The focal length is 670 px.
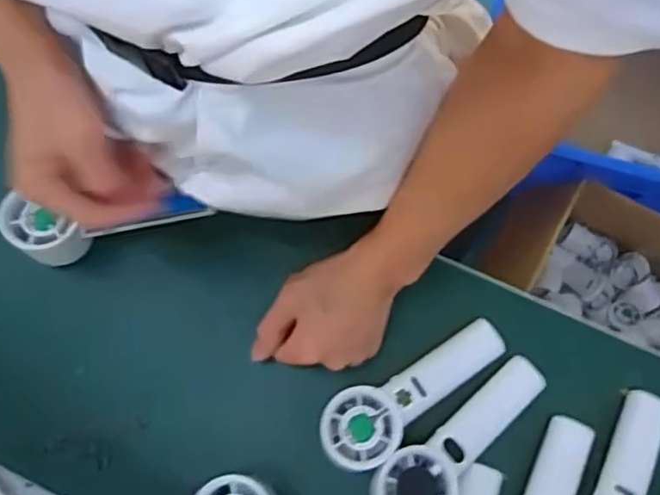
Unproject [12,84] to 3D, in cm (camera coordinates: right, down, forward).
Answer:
(-19.5, -10.3, 44.1)

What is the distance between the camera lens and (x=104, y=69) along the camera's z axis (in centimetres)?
41.9

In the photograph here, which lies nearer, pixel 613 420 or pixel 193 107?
pixel 193 107

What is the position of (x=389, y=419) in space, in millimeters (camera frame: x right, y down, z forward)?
(48, 127, 497)

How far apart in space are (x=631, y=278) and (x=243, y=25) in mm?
1015

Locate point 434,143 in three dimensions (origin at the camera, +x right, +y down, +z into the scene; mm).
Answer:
(71, -69, 430)

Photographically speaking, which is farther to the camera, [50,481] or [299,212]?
[50,481]

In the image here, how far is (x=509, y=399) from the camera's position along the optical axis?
51.3 cm

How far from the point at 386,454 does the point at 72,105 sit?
0.319 meters

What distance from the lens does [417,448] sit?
49.1cm

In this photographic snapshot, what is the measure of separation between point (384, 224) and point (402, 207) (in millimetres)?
24

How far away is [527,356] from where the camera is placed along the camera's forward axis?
525mm

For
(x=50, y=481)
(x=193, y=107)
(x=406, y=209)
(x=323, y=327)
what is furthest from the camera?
(x=50, y=481)

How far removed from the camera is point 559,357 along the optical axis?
20.88 inches

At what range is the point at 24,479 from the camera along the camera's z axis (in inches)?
22.06

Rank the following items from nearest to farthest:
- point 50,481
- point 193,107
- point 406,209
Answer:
point 193,107 → point 406,209 → point 50,481

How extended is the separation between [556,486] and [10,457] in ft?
1.386

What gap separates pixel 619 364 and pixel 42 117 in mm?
465

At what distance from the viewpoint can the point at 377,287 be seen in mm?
502

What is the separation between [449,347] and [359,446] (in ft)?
0.346

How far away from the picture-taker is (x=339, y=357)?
1.682 feet

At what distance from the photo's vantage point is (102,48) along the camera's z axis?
0.411 metres

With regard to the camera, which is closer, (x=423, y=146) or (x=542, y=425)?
(x=423, y=146)
